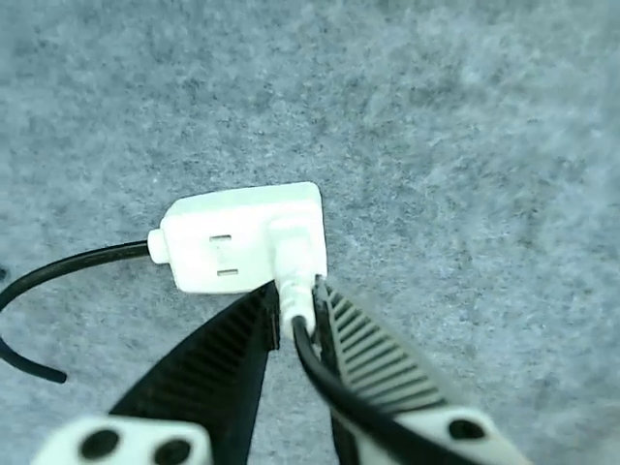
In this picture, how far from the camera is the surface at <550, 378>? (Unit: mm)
Roughly 130 mm from the viewpoint.
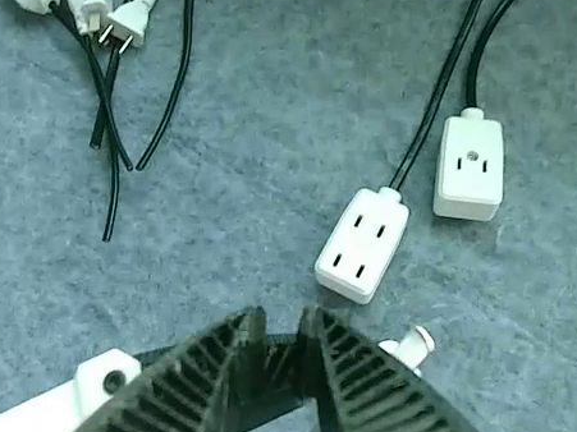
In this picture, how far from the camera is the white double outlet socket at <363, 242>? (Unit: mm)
Roughly 261 mm from the viewpoint.
